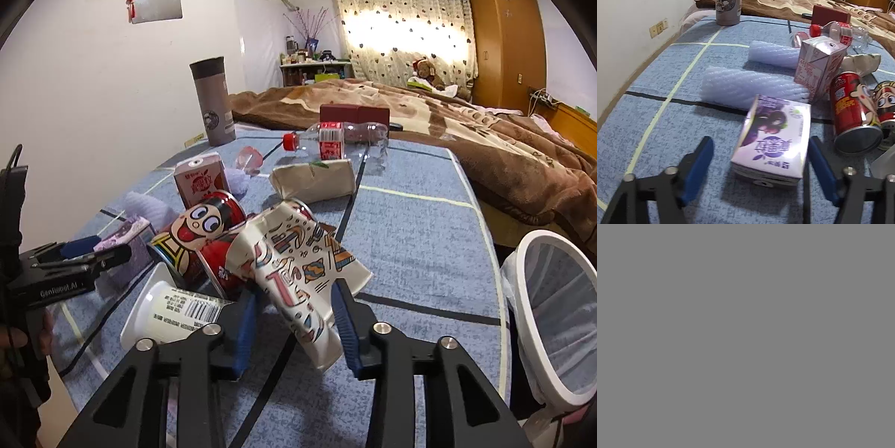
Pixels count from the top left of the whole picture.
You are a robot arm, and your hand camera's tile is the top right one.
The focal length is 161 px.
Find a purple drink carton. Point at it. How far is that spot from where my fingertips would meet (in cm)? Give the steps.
Where the fingertips would meet: at (759, 138), depth ≈ 13.1 cm
Purple drink carton: at (772, 141), depth ≈ 11.1 cm
Ahead = object depth - fingertip depth = 11.1 - 13.1 = -2.0 cm
Right of the fingertips ≈ 0.9 cm
Down from the fingertips ≈ -0.3 cm
Straight-line distance = √(ahead² + right² + down²) = √((-2.0)² + 0.9² + (-0.3)²) = 2.2 cm
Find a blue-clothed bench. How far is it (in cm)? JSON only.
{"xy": [658, 125], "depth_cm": 14.7}
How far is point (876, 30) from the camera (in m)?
0.74
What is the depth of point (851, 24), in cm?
73.3
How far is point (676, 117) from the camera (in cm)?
15.8
